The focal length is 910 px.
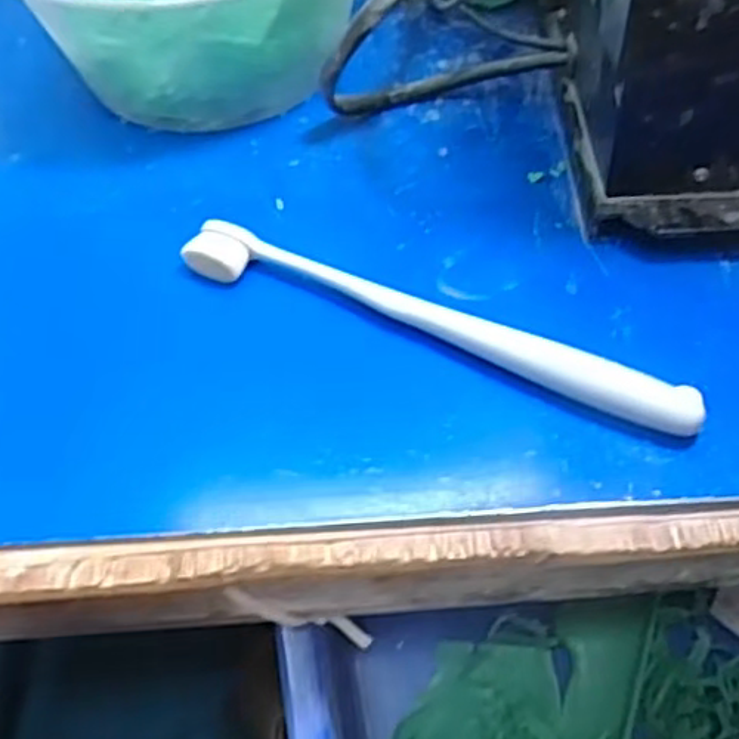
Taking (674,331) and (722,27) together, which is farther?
(674,331)

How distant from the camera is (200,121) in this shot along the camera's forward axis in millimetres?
380

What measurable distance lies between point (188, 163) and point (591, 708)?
0.887 feet

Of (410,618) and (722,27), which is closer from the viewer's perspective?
(722,27)

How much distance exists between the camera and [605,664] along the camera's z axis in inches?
14.50

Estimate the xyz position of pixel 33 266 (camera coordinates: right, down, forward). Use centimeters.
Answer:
(-12.6, -3.9, 34.5)

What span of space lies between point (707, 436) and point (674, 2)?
129mm

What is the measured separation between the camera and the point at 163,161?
1.234 ft

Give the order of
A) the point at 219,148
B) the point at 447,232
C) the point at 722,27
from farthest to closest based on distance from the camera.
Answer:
the point at 219,148, the point at 447,232, the point at 722,27

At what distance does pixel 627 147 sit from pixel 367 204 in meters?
0.10

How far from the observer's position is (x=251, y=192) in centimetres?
36.0

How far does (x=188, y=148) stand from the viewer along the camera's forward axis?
38.0 centimetres

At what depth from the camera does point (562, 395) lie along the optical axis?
287 mm

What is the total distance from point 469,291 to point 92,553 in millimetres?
149

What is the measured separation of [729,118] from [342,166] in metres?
0.15

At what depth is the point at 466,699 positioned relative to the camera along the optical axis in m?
0.37

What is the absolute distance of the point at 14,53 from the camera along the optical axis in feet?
1.42

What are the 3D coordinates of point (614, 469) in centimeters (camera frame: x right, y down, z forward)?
(7.3, 3.0, 27.4)

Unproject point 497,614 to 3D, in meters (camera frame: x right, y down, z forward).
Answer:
(0.052, 0.099, 0.378)

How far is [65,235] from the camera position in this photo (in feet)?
1.16

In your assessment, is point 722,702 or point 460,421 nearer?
point 460,421

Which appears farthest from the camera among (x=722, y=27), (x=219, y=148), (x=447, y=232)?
(x=219, y=148)

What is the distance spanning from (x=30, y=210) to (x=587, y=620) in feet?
0.91
